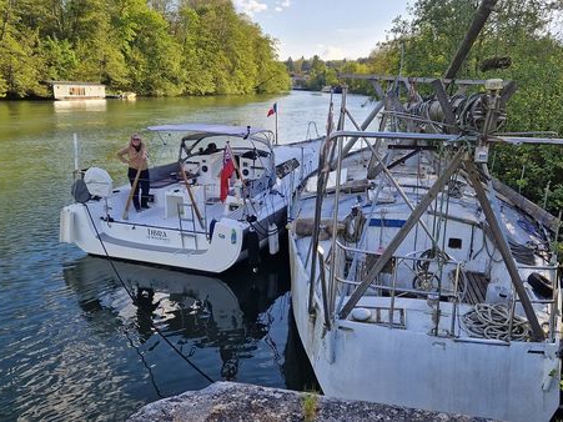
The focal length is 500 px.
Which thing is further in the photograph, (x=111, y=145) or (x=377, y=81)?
(x=111, y=145)

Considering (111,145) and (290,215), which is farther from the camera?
(111,145)

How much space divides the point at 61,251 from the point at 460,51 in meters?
9.21

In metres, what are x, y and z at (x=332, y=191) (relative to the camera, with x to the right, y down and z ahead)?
(0.97, -0.37, 9.45)

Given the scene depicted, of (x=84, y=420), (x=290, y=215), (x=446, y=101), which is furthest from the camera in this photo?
(x=290, y=215)

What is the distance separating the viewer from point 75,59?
57040 millimetres

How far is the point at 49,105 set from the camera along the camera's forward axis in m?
45.4

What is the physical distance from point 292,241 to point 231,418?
16.7ft

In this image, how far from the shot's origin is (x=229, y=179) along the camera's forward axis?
34.6 feet

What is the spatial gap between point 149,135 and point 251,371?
78.0ft

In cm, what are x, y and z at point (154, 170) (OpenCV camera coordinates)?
(-311, -99, 1239)

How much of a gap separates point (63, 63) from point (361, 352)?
2350 inches

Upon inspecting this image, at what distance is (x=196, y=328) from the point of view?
790 centimetres

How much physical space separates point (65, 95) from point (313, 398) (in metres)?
53.6

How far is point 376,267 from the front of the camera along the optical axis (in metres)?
4.31

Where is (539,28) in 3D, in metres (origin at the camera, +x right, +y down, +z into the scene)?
(9.34, -6.61, 17.74)

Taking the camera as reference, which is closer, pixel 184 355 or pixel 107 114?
pixel 184 355

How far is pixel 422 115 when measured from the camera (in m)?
5.81

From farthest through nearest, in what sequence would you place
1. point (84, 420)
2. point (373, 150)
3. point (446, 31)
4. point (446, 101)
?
point (446, 31) → point (373, 150) → point (84, 420) → point (446, 101)

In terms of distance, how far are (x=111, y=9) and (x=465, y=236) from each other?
67.8 metres

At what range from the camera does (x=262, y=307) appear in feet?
29.0

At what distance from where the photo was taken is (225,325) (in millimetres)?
8112

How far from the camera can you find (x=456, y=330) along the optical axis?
4762 mm
